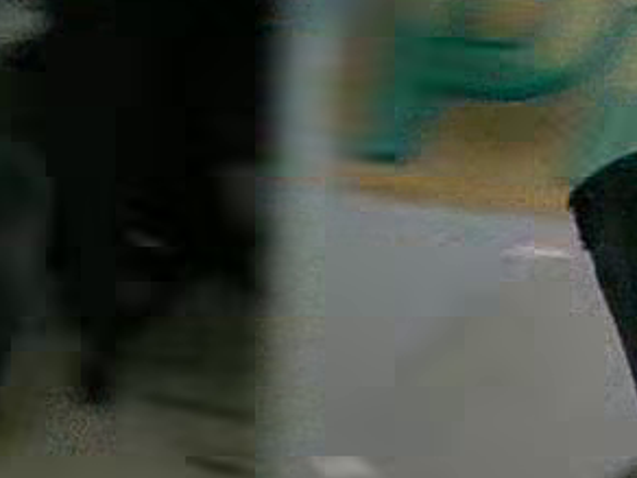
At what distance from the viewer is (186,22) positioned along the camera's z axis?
33.90 inches

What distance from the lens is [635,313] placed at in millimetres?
95

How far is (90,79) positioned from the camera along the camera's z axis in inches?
33.76

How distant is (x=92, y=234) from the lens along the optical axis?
3.017ft

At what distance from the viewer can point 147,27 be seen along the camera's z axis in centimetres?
84.3

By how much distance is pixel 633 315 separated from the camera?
96mm
